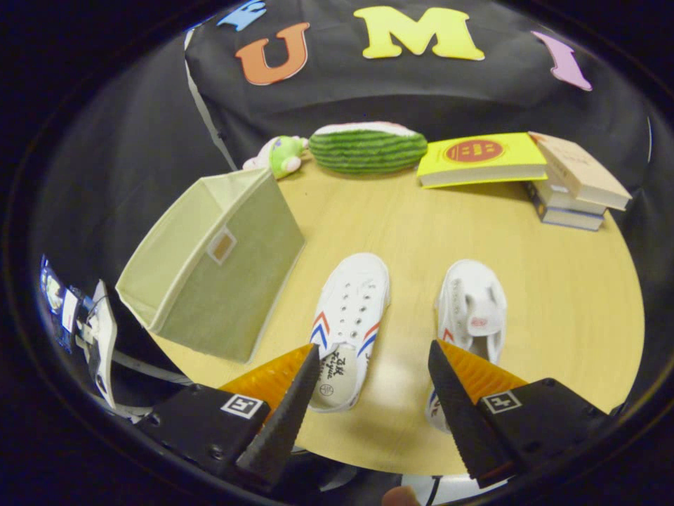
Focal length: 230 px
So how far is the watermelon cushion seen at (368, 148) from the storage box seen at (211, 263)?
392 mm
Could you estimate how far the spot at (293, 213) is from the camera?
497 mm
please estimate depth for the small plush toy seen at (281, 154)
550 mm
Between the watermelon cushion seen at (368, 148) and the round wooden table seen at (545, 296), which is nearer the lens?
the round wooden table
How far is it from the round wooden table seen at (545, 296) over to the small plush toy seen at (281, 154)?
680 mm
